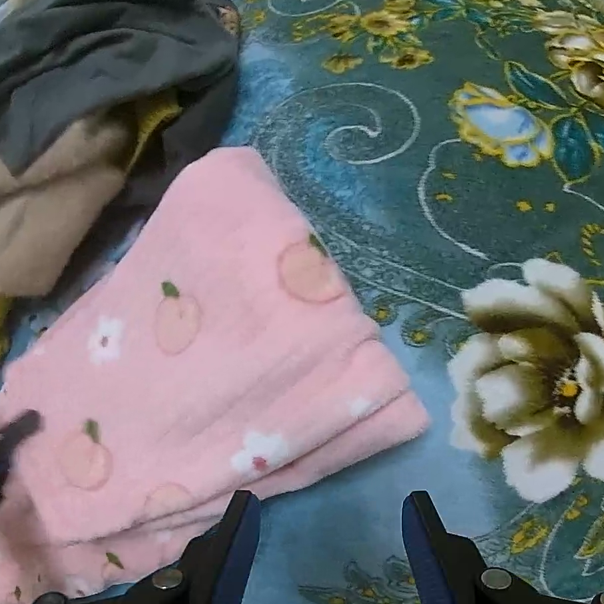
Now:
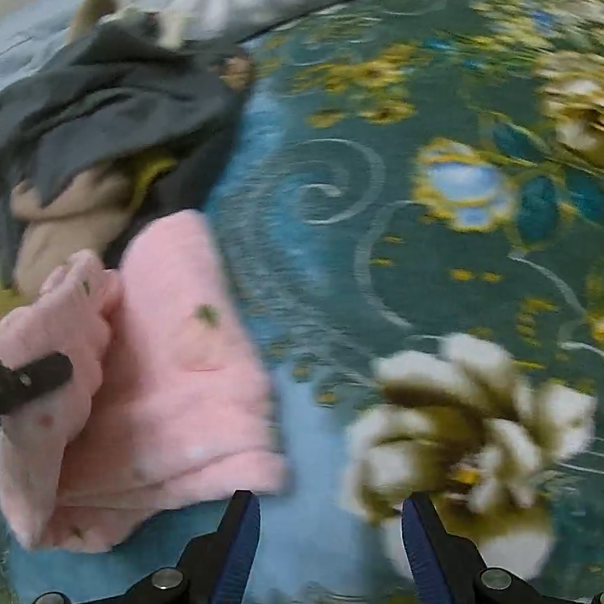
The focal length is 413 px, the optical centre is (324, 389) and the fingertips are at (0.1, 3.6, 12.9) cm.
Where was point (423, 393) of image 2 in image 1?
[514, 318]
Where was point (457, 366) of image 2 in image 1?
[540, 289]
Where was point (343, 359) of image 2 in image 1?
[425, 295]
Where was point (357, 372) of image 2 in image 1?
[443, 306]
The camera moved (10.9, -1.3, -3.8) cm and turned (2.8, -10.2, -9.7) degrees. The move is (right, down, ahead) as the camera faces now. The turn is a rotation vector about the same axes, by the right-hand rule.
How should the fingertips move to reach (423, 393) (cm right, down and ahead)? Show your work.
In image 1: (514, 318)
Lens distortion: too large to triangulate
Depth by eye ~ 26.3 cm
Right of the camera = (x - centre x) * depth / focal length = (423 - 324) * 26.3 / 413 = 6.3 cm
Down from the camera = (y - centre y) * depth / focal length = (393 - 389) * 26.3 / 413 = 0.3 cm
From the fingertips = (right, down, depth) - fingertips = (6.3, 0.3, 26.3) - (0.1, 3.6, 12.9) = (6.2, -3.3, 13.4) cm
Would the fingertips close on that exact spot? no
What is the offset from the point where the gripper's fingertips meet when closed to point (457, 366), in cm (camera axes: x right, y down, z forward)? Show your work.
In image 1: (540, 289)
Lens distortion: too large to triangulate
Depth by eye ~ 25.5 cm
Right of the camera ~ 8.5 cm
Down from the camera ~ -1.5 cm
From the fingertips = (right, down, depth) - fingertips = (8.5, -1.5, 25.5) - (0.1, 3.6, 12.9) = (8.4, -5.1, 12.6) cm
Would the fingertips close on that exact spot? no
